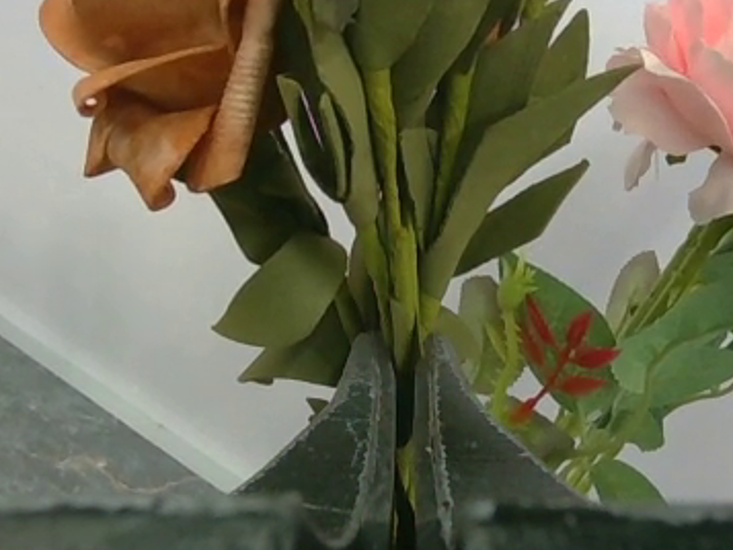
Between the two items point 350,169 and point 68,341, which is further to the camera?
point 68,341

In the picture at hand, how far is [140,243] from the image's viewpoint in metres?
0.63

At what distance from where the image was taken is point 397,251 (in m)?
0.12

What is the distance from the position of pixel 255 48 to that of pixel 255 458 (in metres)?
0.60

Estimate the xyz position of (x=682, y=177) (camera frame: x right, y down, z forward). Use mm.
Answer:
(183, -56, 450)

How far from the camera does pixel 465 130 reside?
0.12 metres

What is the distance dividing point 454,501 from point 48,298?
2.221ft

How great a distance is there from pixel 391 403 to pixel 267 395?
1.768 ft

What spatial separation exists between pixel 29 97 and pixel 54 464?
0.28 m

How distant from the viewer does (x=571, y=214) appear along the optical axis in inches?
19.04

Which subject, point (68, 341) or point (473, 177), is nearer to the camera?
point (473, 177)

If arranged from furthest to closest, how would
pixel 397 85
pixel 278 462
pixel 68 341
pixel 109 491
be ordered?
pixel 68 341 → pixel 109 491 → pixel 397 85 → pixel 278 462

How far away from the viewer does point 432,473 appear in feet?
0.29

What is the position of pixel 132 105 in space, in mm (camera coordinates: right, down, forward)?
(-33, -24, 114)

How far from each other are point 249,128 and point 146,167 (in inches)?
0.58

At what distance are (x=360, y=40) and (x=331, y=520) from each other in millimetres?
64

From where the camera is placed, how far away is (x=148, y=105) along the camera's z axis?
11.4cm

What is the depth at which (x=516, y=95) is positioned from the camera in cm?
12.2

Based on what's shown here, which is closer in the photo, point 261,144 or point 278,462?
point 278,462

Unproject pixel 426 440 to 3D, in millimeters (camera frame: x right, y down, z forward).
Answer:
(7, 20, 98)

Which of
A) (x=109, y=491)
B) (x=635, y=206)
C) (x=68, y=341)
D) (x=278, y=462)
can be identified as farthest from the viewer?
(x=68, y=341)

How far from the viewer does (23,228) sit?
676mm

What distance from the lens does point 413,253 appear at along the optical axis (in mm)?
124
